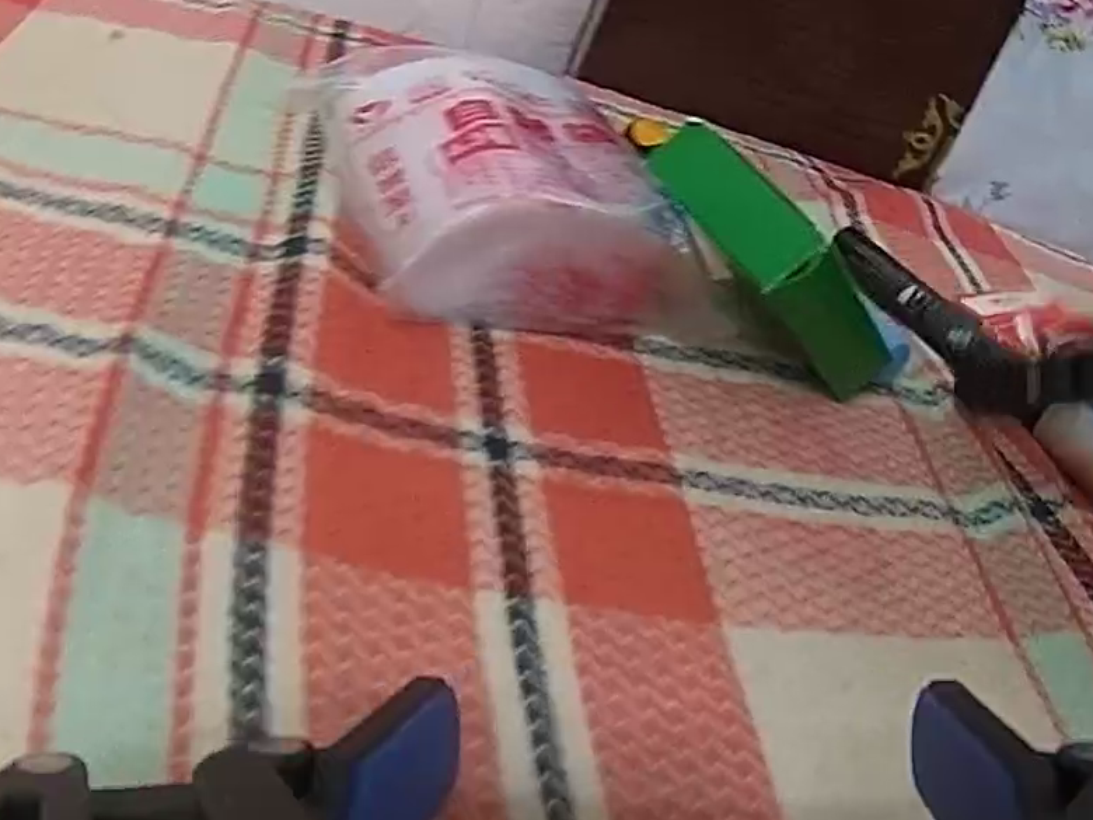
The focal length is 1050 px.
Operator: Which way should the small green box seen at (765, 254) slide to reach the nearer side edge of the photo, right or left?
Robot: right
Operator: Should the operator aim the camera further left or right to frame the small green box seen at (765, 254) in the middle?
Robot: right
